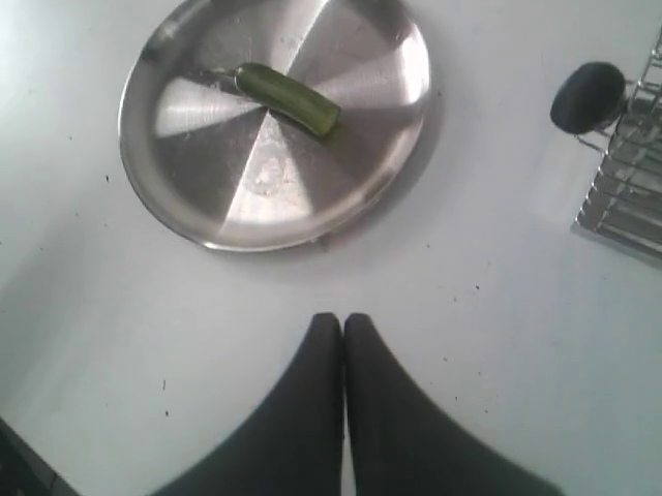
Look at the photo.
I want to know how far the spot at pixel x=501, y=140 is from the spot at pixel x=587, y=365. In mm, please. about 169mm
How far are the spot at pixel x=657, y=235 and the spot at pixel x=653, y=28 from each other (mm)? about 170mm
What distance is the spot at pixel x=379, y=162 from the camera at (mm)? about 399mm
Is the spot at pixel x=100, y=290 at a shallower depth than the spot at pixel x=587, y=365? no
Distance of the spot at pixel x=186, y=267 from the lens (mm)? about 403mm
